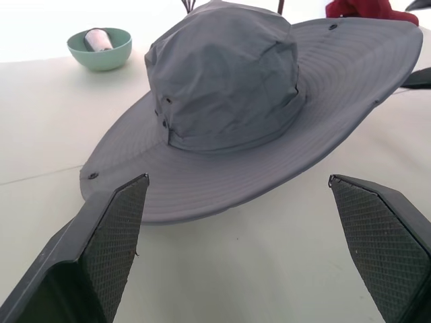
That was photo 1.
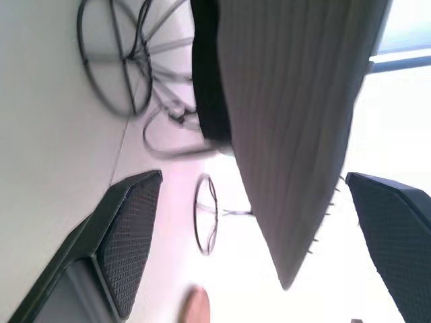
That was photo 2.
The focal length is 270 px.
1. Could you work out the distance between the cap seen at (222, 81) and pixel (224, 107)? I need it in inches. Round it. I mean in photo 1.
1 inch
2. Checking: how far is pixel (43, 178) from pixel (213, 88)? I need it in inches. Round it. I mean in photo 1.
10 inches
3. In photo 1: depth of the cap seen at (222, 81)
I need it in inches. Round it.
9 inches
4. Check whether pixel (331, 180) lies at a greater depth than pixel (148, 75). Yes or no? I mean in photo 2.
no
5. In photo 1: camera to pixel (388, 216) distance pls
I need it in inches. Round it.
3 inches
